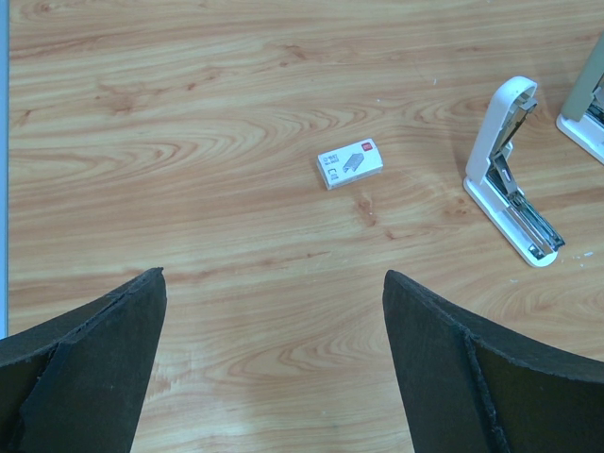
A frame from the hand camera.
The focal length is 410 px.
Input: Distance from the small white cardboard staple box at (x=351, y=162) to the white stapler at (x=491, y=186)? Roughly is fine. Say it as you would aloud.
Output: twelve centimetres
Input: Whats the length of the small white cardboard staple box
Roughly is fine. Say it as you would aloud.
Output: six centimetres
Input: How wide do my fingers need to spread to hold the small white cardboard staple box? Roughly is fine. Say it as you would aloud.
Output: three centimetres
